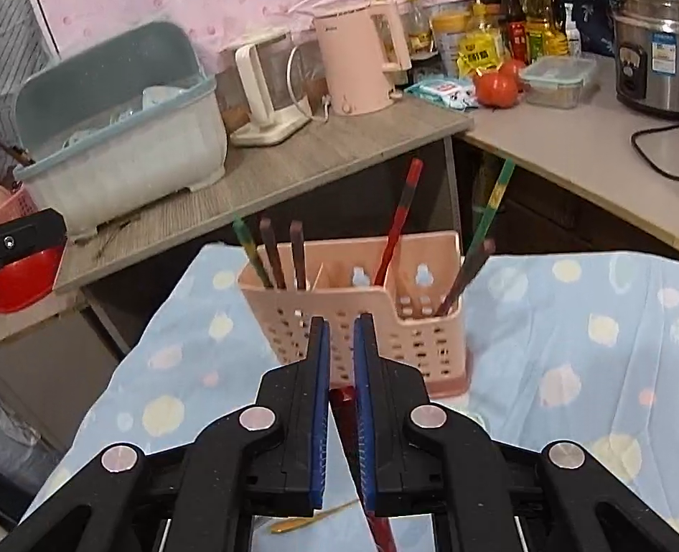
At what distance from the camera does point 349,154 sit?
75.7cm

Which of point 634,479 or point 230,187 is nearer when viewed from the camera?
point 634,479

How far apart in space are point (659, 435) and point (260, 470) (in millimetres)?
370

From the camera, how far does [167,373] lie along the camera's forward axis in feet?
1.667

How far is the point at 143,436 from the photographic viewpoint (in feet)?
1.436

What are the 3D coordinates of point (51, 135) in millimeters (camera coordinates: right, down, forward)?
(-604, -273, 753)

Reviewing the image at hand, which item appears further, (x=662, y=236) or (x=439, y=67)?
(x=439, y=67)

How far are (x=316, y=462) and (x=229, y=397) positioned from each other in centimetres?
41.7

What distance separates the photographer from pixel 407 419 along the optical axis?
8.1cm

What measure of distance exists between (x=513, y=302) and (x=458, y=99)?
56.0cm

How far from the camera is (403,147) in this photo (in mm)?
744

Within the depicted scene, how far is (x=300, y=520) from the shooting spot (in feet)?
1.109

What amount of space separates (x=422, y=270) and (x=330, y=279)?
8.7 cm

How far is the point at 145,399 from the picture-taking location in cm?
47.9

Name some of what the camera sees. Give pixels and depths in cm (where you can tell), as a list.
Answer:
- pink perforated plastic utensil caddy [344,305]: 34.8 cm
- red chopstick [391,551]
- L-shaped counter [592,163]: 59.9 cm

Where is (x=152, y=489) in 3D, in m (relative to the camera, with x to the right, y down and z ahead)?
(-0.033, 0.039, 0.069)

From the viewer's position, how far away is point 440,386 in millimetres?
398

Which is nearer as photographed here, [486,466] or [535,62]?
[486,466]
